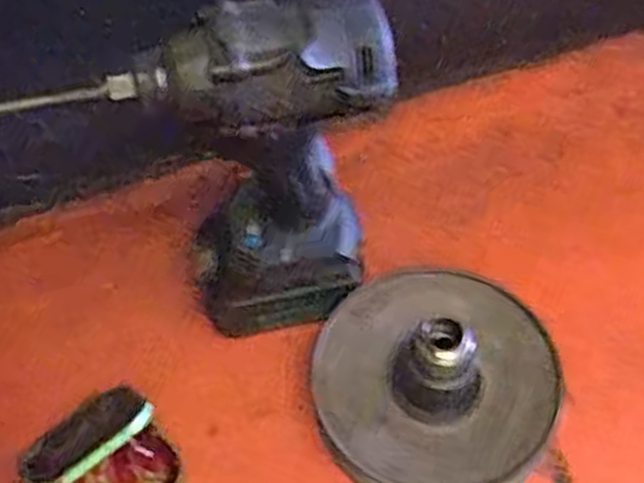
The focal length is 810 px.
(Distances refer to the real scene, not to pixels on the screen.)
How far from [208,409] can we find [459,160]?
29.3 centimetres

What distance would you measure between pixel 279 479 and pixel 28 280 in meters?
0.24

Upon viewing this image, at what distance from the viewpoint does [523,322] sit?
1.778ft

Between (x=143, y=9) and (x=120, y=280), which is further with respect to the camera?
(x=120, y=280)

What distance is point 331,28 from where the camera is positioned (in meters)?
0.41

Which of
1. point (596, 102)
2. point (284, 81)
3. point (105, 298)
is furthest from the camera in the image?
point (596, 102)

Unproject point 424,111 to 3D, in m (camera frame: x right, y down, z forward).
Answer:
(0.090, -0.115, 0.710)

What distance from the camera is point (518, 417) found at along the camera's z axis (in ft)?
1.70

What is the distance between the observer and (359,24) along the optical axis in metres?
0.41

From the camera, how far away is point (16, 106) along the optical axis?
41.8 centimetres

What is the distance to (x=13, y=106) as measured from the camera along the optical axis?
1.373 ft

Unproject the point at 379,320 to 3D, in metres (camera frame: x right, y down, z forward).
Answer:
(0.040, 0.054, 0.561)

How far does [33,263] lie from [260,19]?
30.3 centimetres

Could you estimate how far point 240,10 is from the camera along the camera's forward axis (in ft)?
1.36

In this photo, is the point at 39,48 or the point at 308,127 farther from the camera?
the point at 39,48

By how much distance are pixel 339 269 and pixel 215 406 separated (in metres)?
0.13

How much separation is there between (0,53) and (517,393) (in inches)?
15.98

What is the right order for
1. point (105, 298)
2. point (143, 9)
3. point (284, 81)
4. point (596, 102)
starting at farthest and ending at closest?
1. point (596, 102)
2. point (105, 298)
3. point (143, 9)
4. point (284, 81)

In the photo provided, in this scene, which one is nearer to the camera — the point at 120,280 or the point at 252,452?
the point at 252,452

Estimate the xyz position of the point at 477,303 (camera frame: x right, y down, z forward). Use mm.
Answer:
(108, 43, 560)

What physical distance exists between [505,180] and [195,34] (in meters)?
0.34

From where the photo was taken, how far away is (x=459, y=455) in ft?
1.70

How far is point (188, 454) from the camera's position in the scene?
0.54 metres
